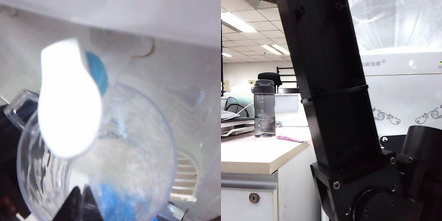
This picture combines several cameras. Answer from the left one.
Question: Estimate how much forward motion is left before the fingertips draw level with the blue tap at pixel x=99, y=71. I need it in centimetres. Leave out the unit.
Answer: 3.6

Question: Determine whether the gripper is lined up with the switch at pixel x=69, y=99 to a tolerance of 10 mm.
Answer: No.

